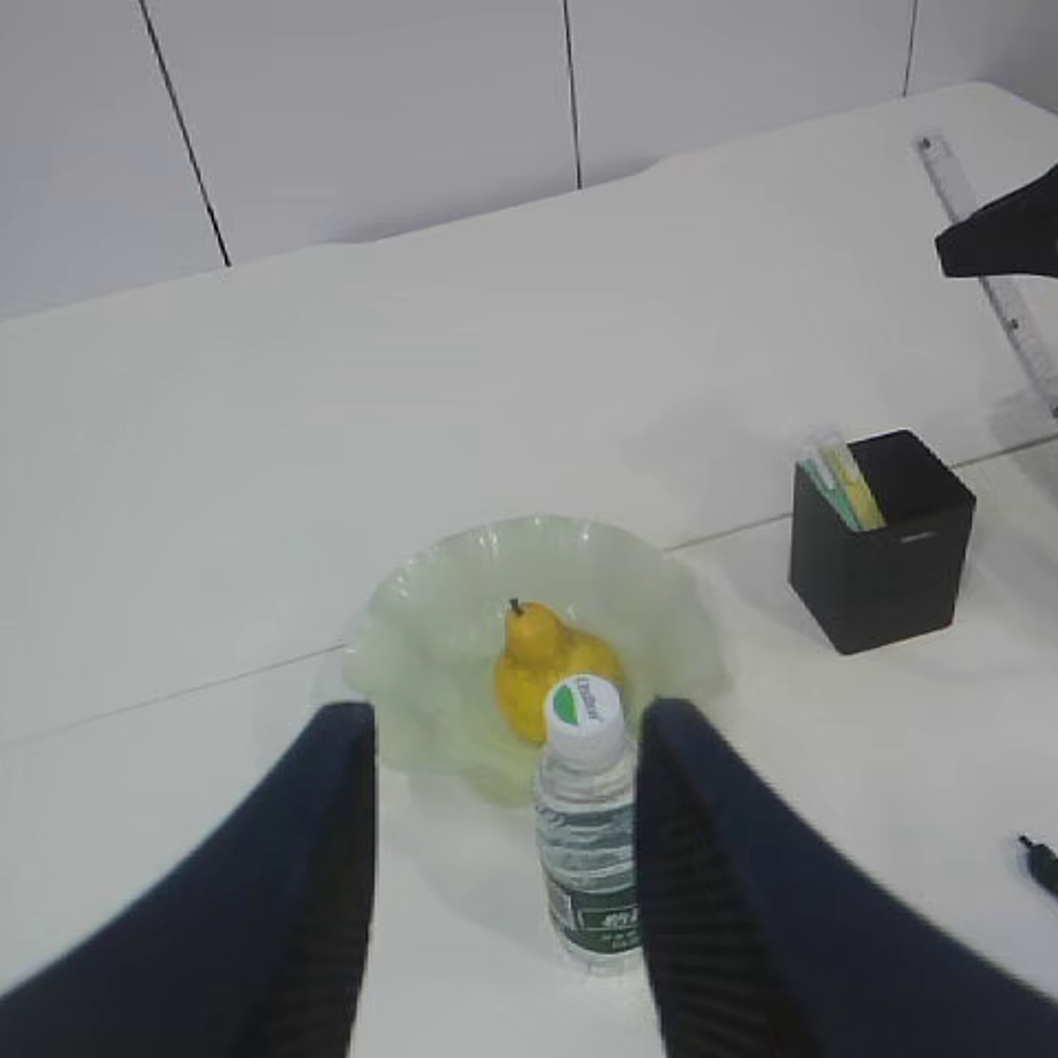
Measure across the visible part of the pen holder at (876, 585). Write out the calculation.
True span ≈ 11.8 cm
Opposite edges: (790, 566), (972, 514)
Apparent span = √((972 - 790)² + (566 - 514)²) = 189 px
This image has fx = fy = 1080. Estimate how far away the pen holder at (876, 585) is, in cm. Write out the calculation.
Depth = focal length · true span / apparent span = 1080 · 11.8 / 189 = 67.4 cm
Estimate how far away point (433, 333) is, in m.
1.017
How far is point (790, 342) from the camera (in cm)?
92.3
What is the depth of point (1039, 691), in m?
0.622
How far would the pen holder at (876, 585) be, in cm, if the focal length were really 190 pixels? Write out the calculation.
Depth = focal length · true span / apparent span = 190 · 11.8 / 189 = 11.9 cm
